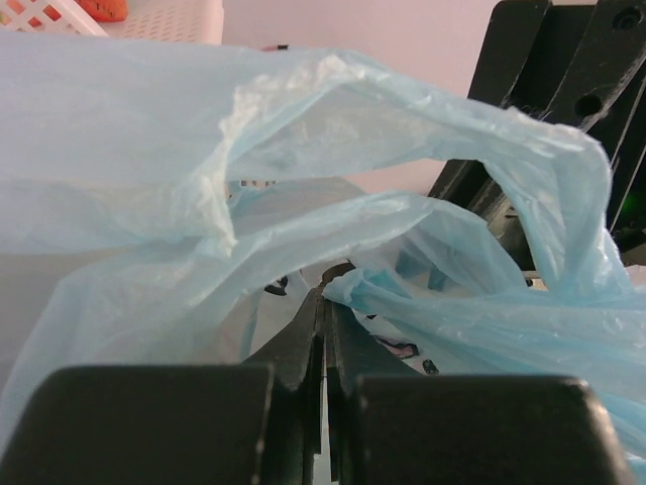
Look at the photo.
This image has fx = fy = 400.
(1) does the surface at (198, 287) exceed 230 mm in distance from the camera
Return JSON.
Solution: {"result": false}
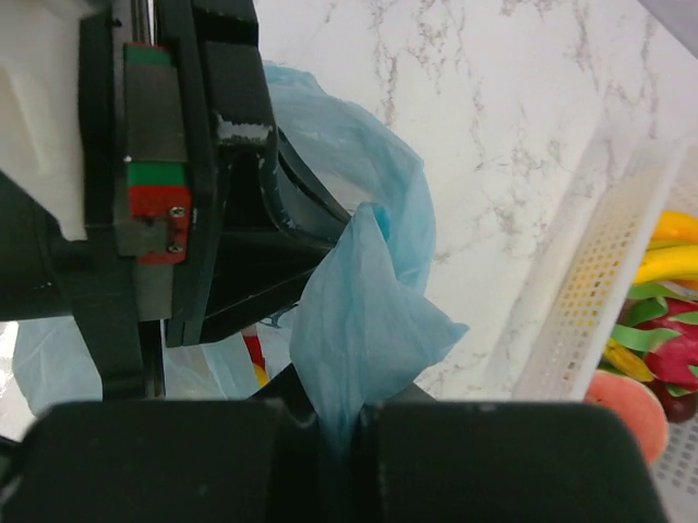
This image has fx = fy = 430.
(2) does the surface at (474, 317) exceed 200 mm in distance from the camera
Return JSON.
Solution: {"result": true}
